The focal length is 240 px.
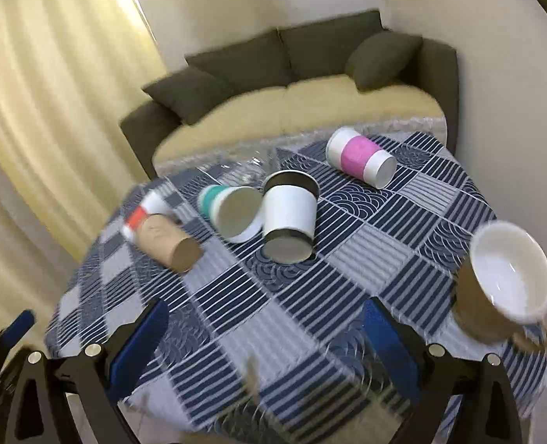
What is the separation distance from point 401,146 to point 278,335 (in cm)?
39.2

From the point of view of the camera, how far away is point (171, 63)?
121.2cm

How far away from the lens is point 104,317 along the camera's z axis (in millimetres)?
289

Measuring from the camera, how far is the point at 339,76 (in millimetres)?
961

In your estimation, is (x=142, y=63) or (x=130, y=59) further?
(x=142, y=63)

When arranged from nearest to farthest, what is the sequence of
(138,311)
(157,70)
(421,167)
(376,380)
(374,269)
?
(376,380) < (374,269) < (138,311) < (421,167) < (157,70)

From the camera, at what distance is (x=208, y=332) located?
23.6cm

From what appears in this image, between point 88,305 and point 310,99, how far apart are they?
906 millimetres

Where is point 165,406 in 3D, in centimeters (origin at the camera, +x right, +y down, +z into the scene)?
(-11.2, 19.3, 17.6)

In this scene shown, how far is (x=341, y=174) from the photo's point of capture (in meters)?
0.379

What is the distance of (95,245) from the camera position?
0.460 m

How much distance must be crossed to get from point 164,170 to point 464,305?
40.89 inches

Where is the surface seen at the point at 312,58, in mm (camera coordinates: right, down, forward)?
(199, -815, 977)

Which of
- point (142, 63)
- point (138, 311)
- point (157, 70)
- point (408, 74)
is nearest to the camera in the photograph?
point (138, 311)

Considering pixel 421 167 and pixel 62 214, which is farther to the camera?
pixel 62 214

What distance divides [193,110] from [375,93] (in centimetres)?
75.0

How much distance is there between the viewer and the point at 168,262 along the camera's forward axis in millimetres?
288

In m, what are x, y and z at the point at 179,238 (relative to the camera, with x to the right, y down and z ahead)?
(-0.122, 0.020, 0.294)

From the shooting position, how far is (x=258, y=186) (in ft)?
1.276

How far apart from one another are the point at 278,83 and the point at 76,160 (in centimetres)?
104.2

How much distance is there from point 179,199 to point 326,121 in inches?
20.39

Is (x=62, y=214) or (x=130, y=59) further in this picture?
(x=130, y=59)

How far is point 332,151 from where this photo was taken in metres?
0.343
